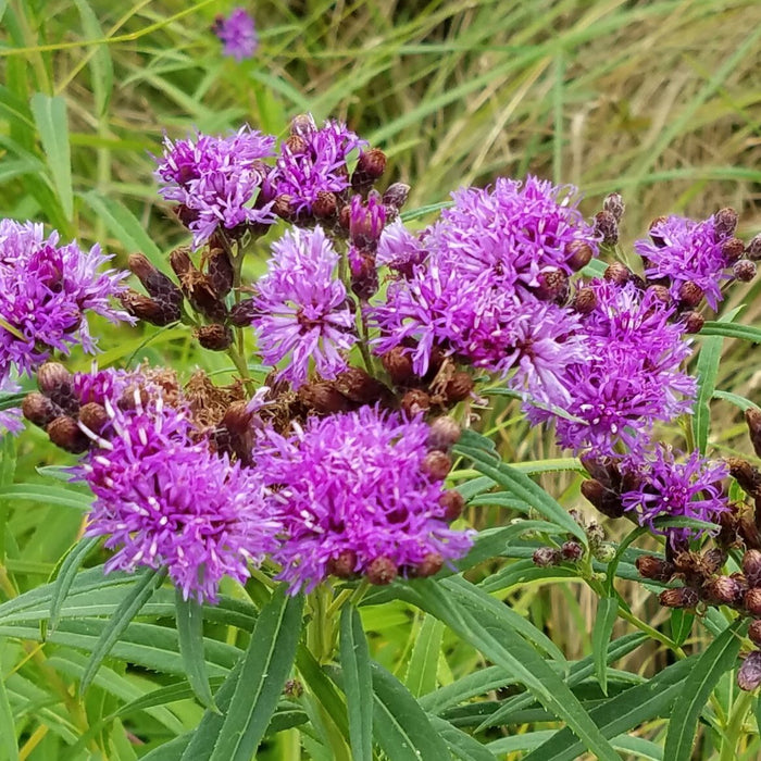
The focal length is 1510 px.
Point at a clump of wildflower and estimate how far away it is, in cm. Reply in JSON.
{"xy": [359, 498], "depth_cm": 29.5}
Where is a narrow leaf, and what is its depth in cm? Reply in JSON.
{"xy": [194, 647], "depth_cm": 30.5}
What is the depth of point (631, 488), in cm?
36.8
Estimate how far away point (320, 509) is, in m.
0.297
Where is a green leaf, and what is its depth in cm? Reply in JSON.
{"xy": [357, 684], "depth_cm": 31.1}
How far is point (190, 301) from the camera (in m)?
0.366
